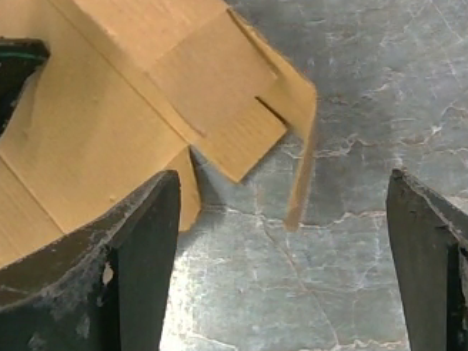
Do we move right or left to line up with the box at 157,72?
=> For the box at 157,72, it's left.
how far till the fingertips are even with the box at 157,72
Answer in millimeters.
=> Around 82 mm to go.
